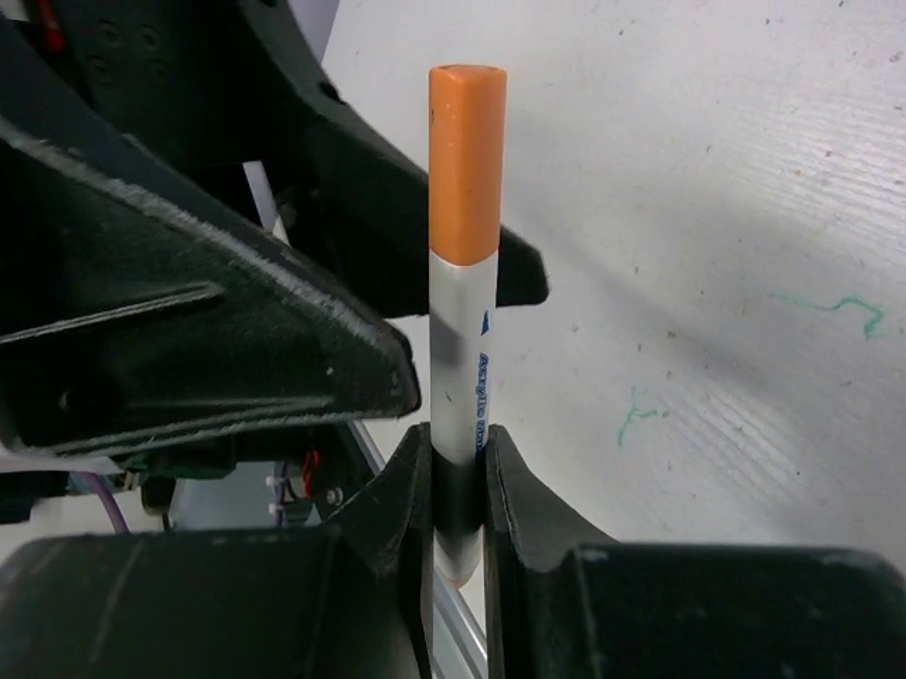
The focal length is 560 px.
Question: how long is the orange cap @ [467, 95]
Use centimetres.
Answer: 3.0 centimetres

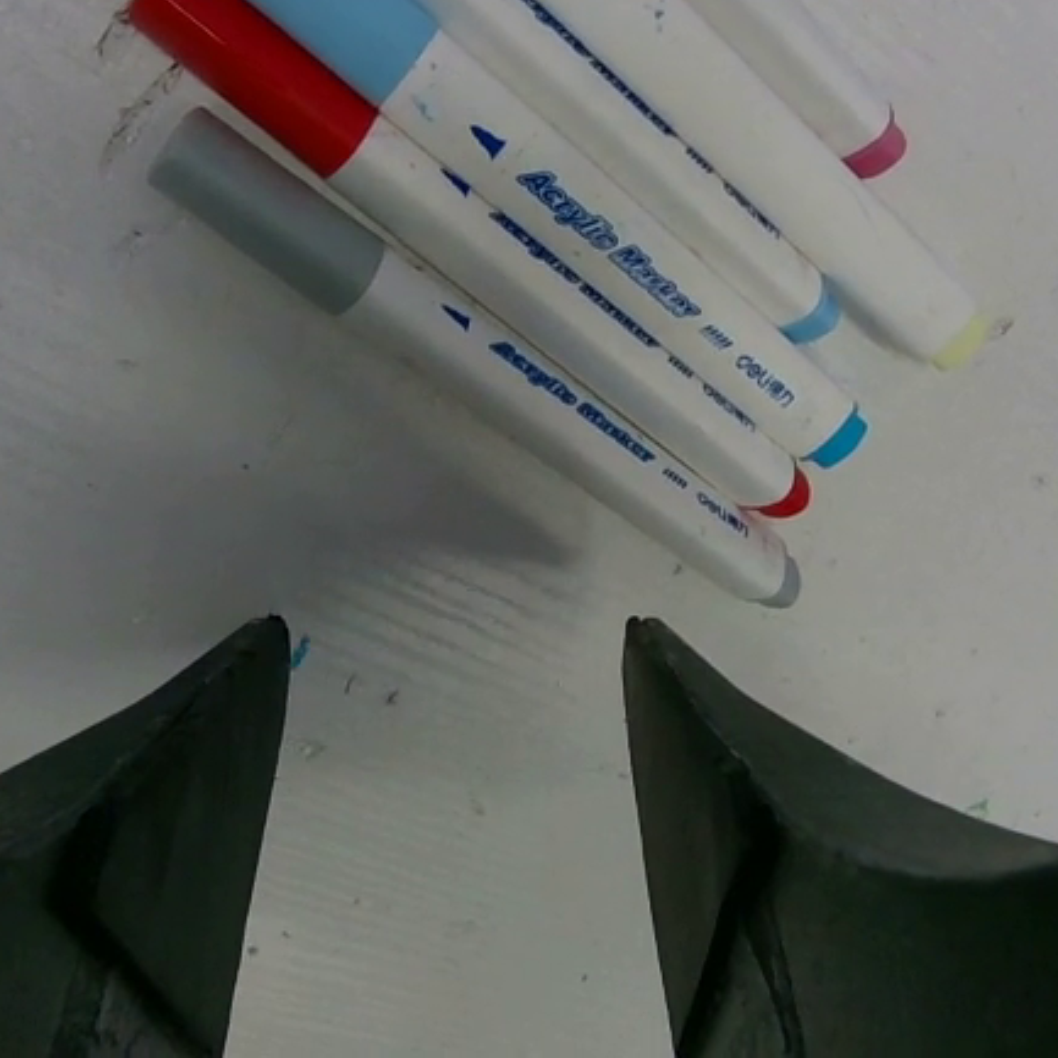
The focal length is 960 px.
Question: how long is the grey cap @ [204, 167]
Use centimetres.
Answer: 3.1 centimetres

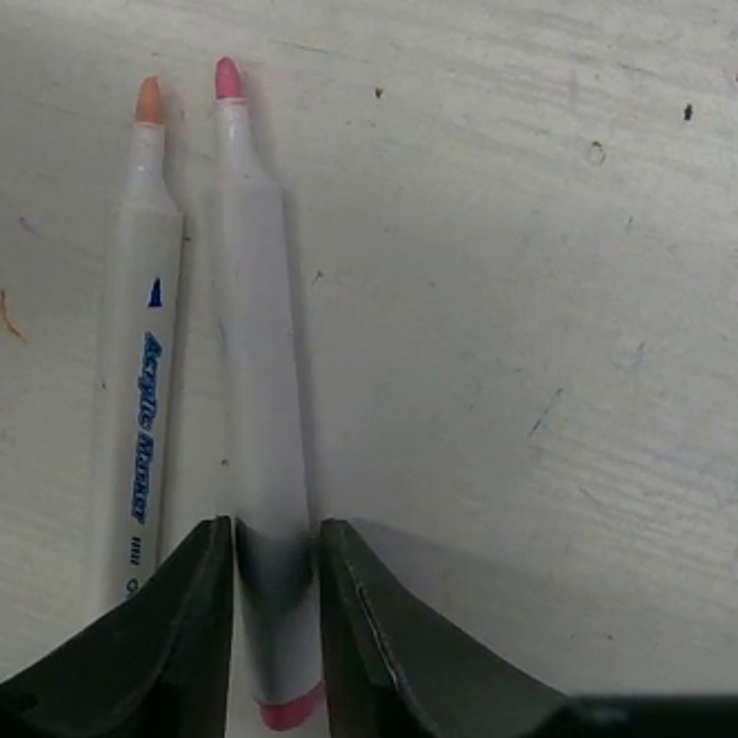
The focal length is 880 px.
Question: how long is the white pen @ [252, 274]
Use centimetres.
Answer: 11.3 centimetres

